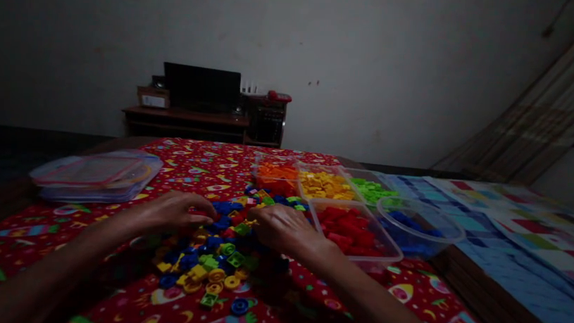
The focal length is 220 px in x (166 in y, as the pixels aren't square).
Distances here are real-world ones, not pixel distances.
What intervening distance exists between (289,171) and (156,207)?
32.5 centimetres

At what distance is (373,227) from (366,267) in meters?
0.114

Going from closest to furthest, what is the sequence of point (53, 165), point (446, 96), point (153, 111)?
1. point (53, 165)
2. point (153, 111)
3. point (446, 96)

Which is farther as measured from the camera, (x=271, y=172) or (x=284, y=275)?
(x=271, y=172)

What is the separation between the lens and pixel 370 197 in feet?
1.699

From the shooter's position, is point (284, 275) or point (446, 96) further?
point (446, 96)

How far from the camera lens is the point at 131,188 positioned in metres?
0.430

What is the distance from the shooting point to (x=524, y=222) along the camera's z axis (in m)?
1.200

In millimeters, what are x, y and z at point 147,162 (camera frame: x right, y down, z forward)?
(-332, 2, 519)

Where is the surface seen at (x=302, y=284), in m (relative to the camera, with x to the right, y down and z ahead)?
(0.022, 0.231, 0.295)

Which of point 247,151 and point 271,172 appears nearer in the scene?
point 271,172

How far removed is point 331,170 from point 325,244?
1.750ft

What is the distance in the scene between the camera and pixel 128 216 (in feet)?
0.766

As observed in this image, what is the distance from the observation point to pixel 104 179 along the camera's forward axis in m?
0.419

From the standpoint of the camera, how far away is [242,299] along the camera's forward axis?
0.251 metres

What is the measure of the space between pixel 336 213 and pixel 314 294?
0.189 m

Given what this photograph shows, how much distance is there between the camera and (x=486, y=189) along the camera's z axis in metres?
1.545

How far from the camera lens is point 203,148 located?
0.771 meters

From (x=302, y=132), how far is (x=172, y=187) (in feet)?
5.446

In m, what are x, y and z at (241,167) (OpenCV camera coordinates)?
(-0.137, 0.026, 0.657)

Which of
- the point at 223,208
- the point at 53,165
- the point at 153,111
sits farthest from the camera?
the point at 153,111

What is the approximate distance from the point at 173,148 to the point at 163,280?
1.878 feet

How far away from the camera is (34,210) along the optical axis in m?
0.362
